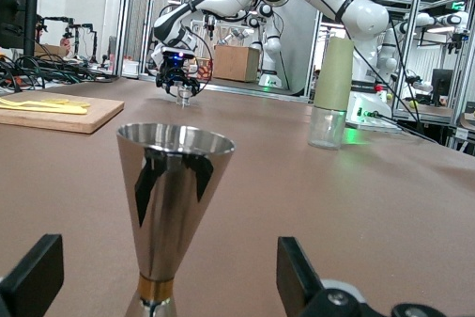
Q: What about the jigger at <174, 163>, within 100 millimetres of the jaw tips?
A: yes
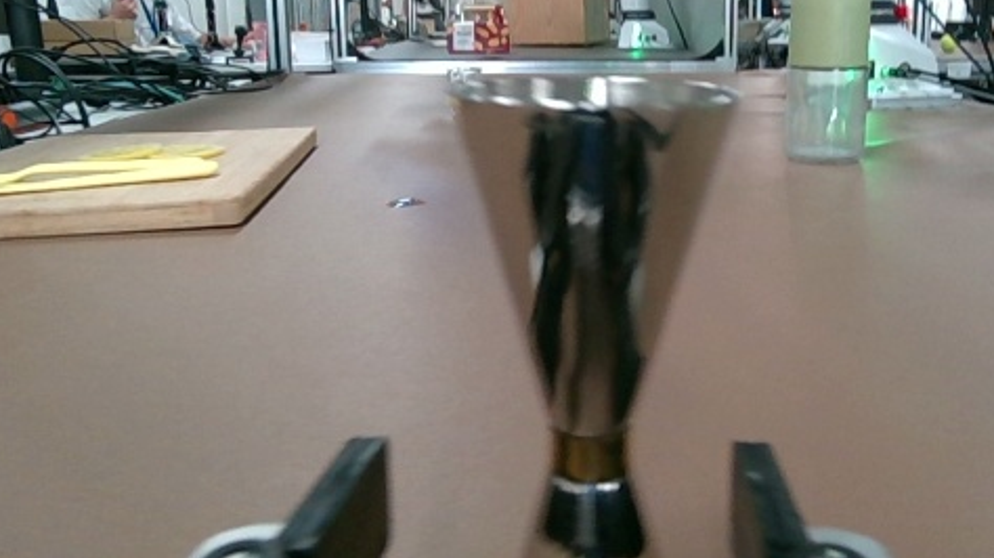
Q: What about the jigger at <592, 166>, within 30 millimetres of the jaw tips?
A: no
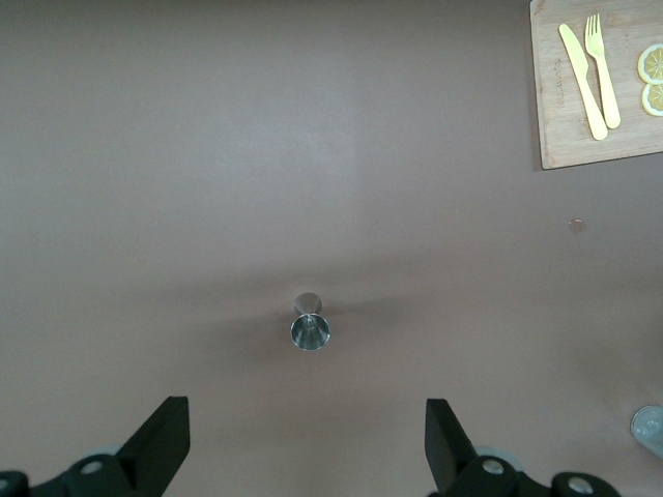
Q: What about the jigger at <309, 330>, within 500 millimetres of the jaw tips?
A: yes
